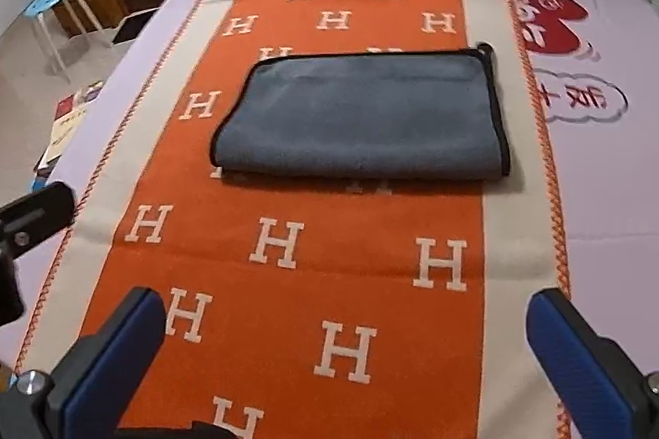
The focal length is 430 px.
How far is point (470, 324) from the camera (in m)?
0.317
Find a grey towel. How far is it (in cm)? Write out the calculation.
Location: (357, 114)
Endpoints: (217, 129), (500, 110)
Size in pixels = √((500 − 217)² + (129 − 110)²) = 284 px
Real size ≈ 30.0 cm
Depth = focal length × real size / size in pixels = 430 × 30.0 / 284 = 45.4 cm
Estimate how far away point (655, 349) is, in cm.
26.7
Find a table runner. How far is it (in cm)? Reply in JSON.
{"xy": [345, 326], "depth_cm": 33.2}
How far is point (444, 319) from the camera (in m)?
0.324
